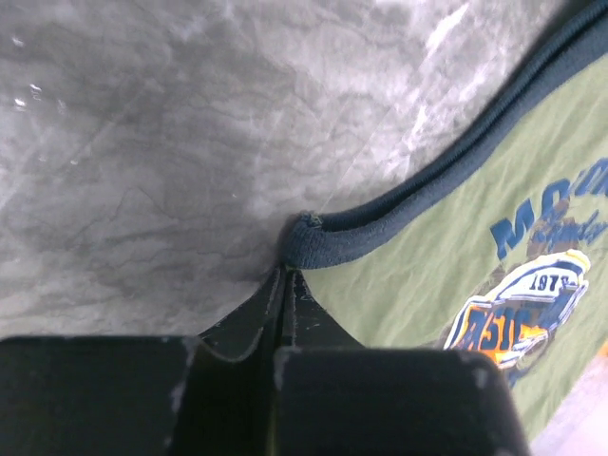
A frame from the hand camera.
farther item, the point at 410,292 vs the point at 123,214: the point at 410,292
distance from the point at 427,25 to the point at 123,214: 12.0 centimetres
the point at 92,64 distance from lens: 9.1 centimetres
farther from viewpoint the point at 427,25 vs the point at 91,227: the point at 427,25
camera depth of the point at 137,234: 11.7 centimetres
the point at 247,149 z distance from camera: 12.0 centimetres
